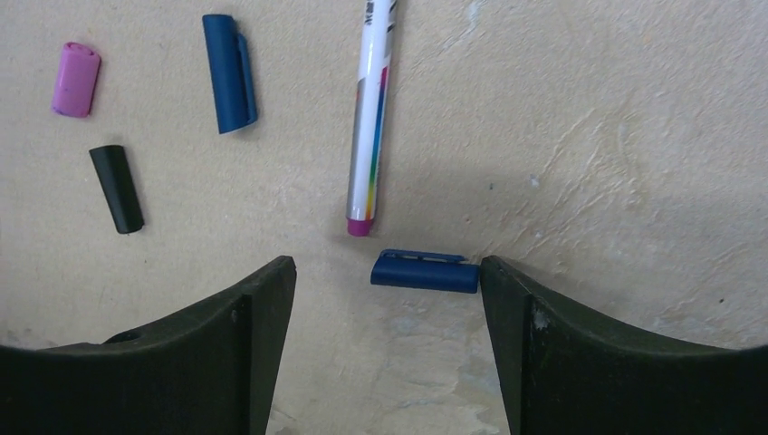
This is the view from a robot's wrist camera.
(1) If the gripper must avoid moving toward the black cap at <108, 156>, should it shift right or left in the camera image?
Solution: right
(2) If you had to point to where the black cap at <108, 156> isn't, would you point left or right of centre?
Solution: right
